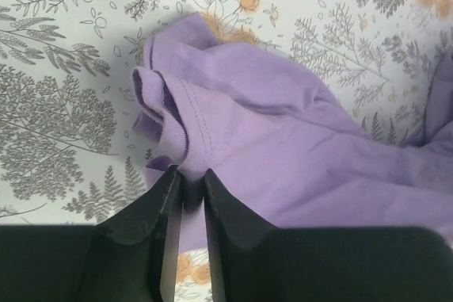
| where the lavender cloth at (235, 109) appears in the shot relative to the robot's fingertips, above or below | Above |
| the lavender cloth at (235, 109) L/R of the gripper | Right |
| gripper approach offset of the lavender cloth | 6.7 centimetres |
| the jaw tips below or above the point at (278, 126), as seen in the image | Below |
